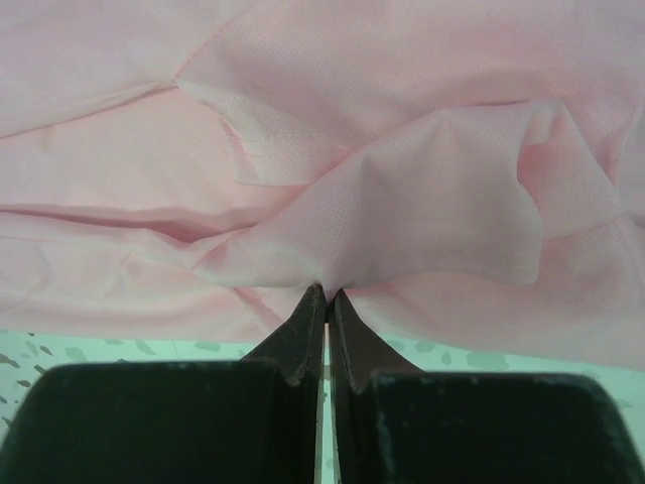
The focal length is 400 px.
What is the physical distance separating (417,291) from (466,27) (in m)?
0.11

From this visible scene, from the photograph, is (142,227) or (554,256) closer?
(554,256)

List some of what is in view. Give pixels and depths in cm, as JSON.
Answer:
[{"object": "pink cloth", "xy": [403, 212], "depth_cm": 15.8}]

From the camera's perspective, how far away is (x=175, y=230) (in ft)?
0.68

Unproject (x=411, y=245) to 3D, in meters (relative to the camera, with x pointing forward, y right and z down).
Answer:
(0.167, 0.034, -0.001)

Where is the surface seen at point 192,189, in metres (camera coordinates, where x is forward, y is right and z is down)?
(0.196, -0.068, -0.029)

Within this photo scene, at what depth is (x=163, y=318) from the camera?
0.23 metres

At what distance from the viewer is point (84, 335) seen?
9.93 inches

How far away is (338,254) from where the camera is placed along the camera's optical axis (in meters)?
0.15

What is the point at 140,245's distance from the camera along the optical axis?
209mm

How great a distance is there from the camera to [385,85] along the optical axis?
0.512 ft

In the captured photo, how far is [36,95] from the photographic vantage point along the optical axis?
19.5cm

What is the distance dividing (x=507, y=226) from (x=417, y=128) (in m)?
0.05

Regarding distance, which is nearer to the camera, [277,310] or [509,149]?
[509,149]

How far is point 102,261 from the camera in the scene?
22.2 cm

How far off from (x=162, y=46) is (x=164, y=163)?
5.2 centimetres

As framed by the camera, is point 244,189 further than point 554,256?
Yes

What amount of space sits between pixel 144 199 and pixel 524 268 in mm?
184
